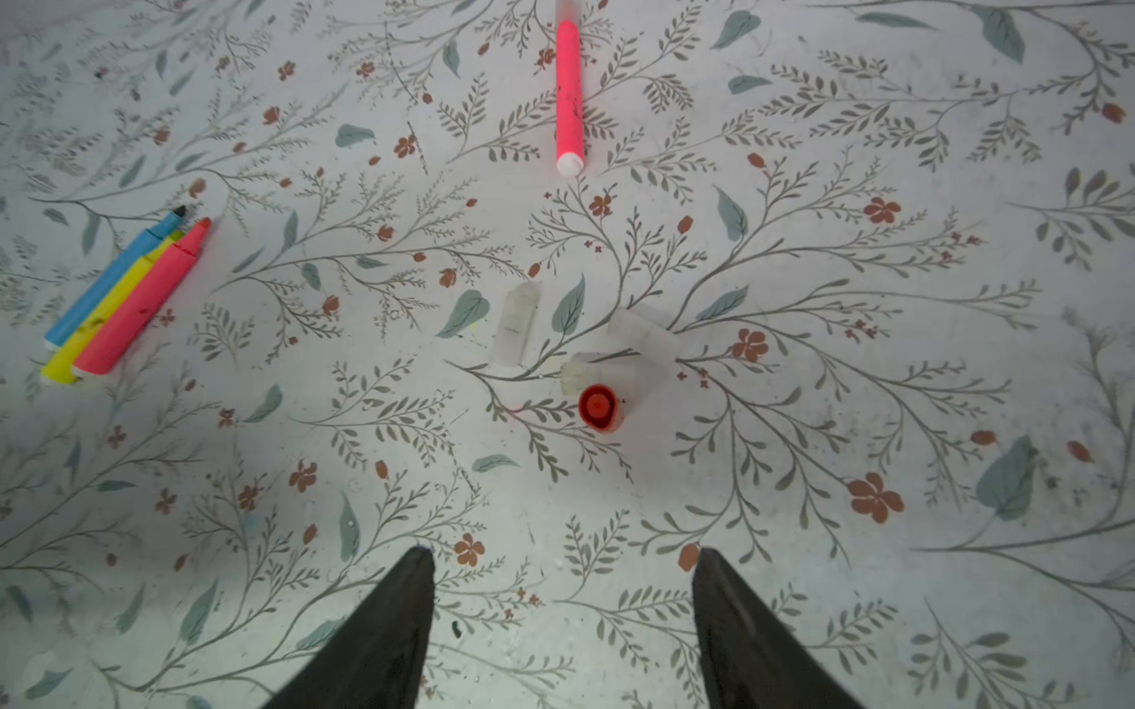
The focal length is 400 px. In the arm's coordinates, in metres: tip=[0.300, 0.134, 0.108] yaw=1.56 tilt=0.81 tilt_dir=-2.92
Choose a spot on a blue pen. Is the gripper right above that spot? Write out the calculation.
Blue pen: at (117, 270)
Going straight down, the gripper lands at: (609, 527)
Error right in the picture ≈ -0.327 m
Error up in the picture ≈ 0.149 m
Picture right, in the arm's axes = (cos(yaw), sin(yaw)) = (cos(1.56), sin(1.56)) = (0.011, 1.000)
Picture up, in the arm's axes = (-sin(yaw), cos(yaw)) = (-1.000, 0.011)
Move = error right · picture right + error up · picture up = -0.327 · (0.011, 1.000) + 0.149 · (-1.000, 0.011) = (-0.153, -0.325) m
New position = tip + move = (0.300, 0.134) + (-0.153, -0.325) = (0.147, -0.191) m
Distance to move = √((-0.153)² + (-0.325)²) = 0.359 m
Lined up (within 0.02 m)? 0.359 ≥ 0.02, so no
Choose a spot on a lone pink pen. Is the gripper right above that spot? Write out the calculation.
Lone pink pen: at (569, 92)
Going straight down, the gripper lands at: (609, 527)
Error right in the picture ≈ -0.011 m
Error up in the picture ≈ 0.223 m
Picture right, in the arm's axes = (cos(yaw), sin(yaw)) = (cos(1.56), sin(1.56)) = (0.011, 1.000)
Picture up, in the arm's axes = (-sin(yaw), cos(yaw)) = (-1.000, 0.011)
Move = error right · picture right + error up · picture up = -0.011 · (0.011, 1.000) + 0.223 · (-1.000, 0.011) = (-0.223, -0.009) m
New position = tip + move = (0.300, 0.134) + (-0.223, -0.009) = (0.077, 0.125) m
Distance to move = √((-0.223)² + (-0.009)²) = 0.223 m
Lined up (within 0.02 m)? 0.223 ≥ 0.02, so no
